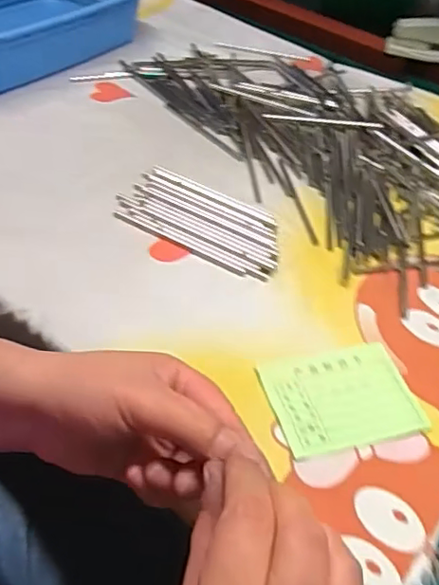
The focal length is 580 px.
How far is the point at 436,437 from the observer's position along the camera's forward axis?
0.376 metres

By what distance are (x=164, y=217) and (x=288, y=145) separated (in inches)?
6.70

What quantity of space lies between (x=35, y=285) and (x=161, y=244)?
10.3cm

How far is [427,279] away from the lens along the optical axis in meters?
0.473

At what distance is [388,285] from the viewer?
461 millimetres

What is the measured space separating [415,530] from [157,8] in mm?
727

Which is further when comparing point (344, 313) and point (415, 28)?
point (415, 28)

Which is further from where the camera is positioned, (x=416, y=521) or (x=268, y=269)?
(x=268, y=269)

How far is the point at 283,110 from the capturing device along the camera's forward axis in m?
0.603

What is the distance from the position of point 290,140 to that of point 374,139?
0.272 ft

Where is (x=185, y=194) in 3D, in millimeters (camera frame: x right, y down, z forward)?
(-30, -86, 499)

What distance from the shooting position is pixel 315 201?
52.7 centimetres

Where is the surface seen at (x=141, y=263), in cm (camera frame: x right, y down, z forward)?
(-6.0, -2.3, 44.6)

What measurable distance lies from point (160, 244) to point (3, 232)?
0.124 metres

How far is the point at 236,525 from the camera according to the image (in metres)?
0.224

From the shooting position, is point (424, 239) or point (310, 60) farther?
point (310, 60)

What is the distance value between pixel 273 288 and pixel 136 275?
0.342 ft

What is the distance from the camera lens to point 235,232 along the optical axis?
0.469 m

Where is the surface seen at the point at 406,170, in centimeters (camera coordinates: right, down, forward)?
(17.9, -11.9, 56.0)

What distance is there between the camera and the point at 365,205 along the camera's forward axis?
0.526m

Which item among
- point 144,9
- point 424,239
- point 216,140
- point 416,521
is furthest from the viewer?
point 144,9

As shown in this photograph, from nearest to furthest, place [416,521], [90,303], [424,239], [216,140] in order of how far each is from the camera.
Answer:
[416,521] → [90,303] → [424,239] → [216,140]

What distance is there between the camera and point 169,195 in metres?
0.497
